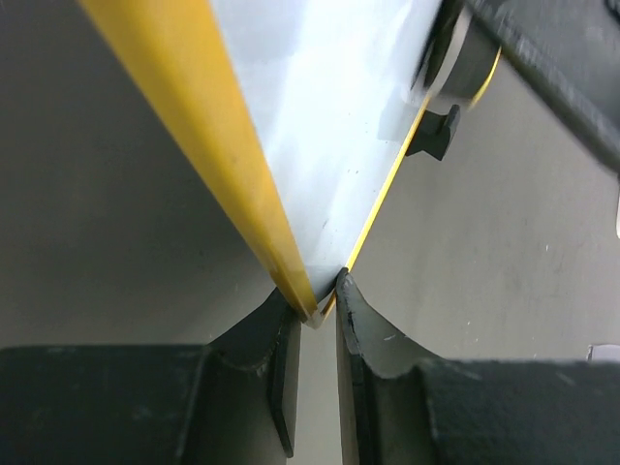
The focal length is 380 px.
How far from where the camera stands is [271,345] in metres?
0.082

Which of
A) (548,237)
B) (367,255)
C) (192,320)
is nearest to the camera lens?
(192,320)

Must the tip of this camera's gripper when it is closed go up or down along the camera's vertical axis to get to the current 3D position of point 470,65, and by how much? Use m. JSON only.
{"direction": "up", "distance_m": 0.073}

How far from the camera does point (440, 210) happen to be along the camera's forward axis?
0.244 metres

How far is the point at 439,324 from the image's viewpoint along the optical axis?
253 millimetres

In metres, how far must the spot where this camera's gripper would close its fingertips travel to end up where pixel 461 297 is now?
0.161

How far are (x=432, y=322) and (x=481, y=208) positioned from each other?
95 mm

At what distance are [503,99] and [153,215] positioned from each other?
27.5 cm

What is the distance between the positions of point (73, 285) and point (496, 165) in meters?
0.284

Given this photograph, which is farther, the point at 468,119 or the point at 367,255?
the point at 468,119

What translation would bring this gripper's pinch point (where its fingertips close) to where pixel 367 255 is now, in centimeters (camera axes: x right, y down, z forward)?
(2.7, -0.7, 5.3)

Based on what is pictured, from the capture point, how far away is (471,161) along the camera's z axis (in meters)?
0.265

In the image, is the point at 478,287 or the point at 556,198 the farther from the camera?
the point at 556,198

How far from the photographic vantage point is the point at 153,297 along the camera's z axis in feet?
0.433

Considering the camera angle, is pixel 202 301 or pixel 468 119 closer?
pixel 202 301

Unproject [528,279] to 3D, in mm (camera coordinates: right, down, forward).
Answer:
(196, 43, 345)

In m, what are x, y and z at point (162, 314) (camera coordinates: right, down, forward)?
(-0.054, 0.029, 0.134)

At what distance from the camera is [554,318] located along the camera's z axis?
39.8cm

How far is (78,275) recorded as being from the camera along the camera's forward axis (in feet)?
0.384

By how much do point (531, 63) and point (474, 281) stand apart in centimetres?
19.6

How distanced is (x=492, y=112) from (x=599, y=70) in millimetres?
183

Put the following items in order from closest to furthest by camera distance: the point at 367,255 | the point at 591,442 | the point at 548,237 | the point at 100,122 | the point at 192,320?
1. the point at 591,442
2. the point at 100,122
3. the point at 192,320
4. the point at 367,255
5. the point at 548,237

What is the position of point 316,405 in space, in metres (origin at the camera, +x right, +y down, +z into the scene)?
(0.001, 0.085, 0.187)

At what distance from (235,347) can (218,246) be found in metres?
0.073

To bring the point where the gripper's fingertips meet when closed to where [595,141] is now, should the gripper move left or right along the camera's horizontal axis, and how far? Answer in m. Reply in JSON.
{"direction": "right", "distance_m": 0.086}

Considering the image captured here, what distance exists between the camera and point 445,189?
0.246m

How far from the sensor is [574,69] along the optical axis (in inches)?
4.35
